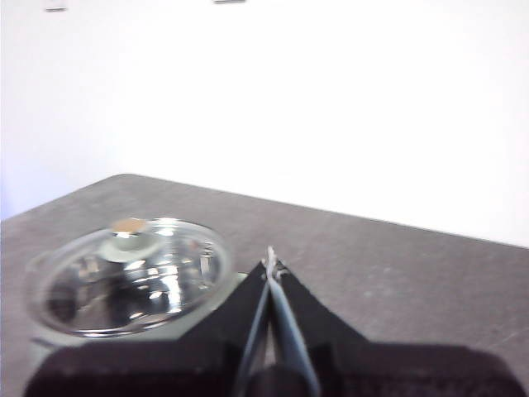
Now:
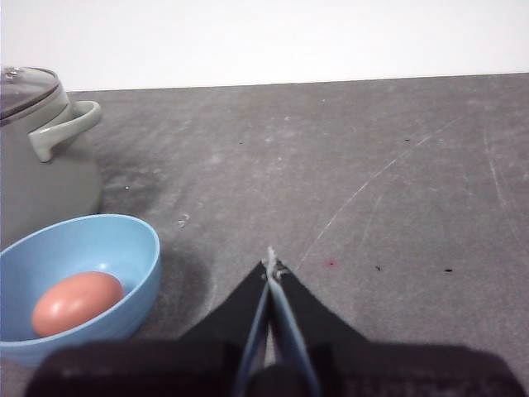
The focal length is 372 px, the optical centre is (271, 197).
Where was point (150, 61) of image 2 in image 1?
[280, 180]
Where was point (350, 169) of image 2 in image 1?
hidden
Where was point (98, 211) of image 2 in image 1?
hidden
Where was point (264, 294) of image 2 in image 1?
on the gripper
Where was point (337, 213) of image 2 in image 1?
out of view
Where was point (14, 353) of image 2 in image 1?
out of view
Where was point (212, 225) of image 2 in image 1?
hidden
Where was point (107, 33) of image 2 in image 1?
[252, 155]
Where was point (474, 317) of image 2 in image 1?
out of view
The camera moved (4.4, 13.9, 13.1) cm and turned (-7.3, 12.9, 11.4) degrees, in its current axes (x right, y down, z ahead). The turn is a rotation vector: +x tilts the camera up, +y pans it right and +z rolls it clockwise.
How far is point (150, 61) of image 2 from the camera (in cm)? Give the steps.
Same point in image 1: (280, 180)
Lens distortion: small
Corrected for the turn = (280, 180) rotated by (7.3, -12.9, -11.4) degrees = (187, 138)
Shift in y = 138 - 61 = 77 px
Pixels from centre = 138 - 197 = -59 px
Depth = (focal length * move down - pixels from centre * move ahead) / shift = (372 * 13.9 - (-59) * 13.1) / 77 = (5170.8 - (-772.9)) / 77 = 5943.7 / 77 = 77.2 cm
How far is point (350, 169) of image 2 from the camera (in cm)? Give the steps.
Same point in image 1: hidden, so can't triangulate
Depth ≈ 44.3 cm
